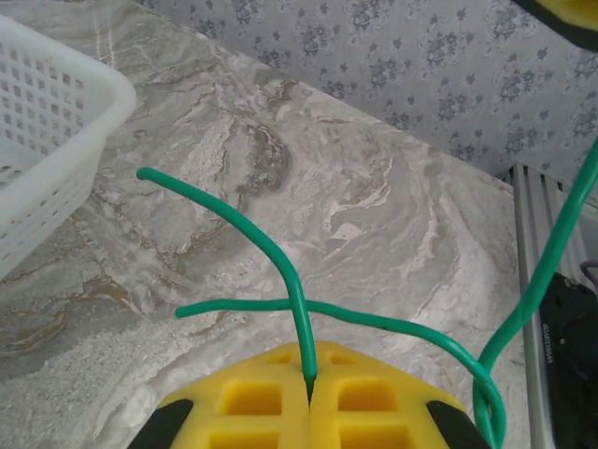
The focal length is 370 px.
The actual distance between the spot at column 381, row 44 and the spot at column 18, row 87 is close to 17.3 in.
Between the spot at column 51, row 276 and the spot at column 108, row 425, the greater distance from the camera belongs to the spot at column 51, row 276.
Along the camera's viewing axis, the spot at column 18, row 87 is 10.9 in out.
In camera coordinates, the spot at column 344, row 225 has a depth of 14.9 in.
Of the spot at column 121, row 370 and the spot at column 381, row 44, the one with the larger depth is the spot at column 381, row 44.
